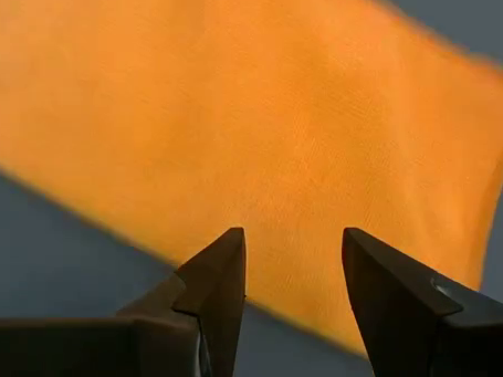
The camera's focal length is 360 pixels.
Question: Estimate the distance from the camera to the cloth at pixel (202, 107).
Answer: ~0.155 m

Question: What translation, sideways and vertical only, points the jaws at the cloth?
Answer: 0.035 m left and 0.033 m up

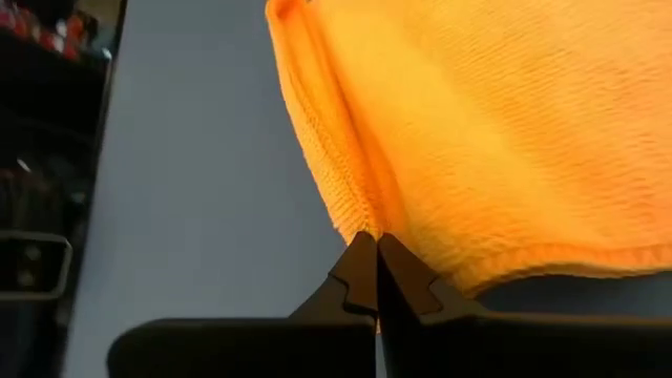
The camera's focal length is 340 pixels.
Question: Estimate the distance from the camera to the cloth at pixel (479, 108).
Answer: ~0.121 m

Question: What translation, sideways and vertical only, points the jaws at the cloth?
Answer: 0.040 m right and 0.041 m up

